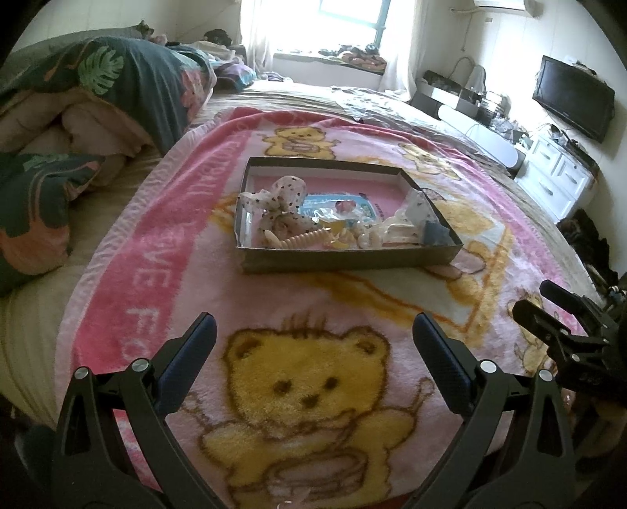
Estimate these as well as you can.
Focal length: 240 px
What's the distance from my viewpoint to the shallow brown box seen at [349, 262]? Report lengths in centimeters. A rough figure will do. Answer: Approx. 27 cm
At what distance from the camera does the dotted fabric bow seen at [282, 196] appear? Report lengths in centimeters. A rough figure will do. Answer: Approx. 31 cm
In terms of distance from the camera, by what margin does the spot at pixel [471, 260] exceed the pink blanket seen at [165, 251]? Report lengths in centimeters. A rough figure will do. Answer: Approx. 8 cm
